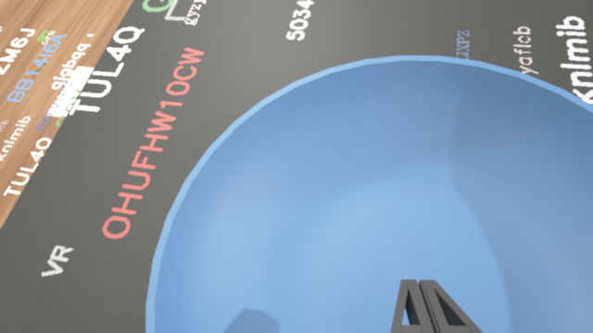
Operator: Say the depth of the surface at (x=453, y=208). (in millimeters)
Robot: about 172 mm
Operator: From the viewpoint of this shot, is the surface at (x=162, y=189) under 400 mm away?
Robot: yes
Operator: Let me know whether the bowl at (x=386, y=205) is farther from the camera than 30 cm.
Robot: no
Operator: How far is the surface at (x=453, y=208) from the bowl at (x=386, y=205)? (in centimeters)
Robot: about 2.8 cm
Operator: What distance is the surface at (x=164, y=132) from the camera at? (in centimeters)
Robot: about 21.9 cm
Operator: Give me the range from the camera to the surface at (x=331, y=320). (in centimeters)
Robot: about 15.6 cm
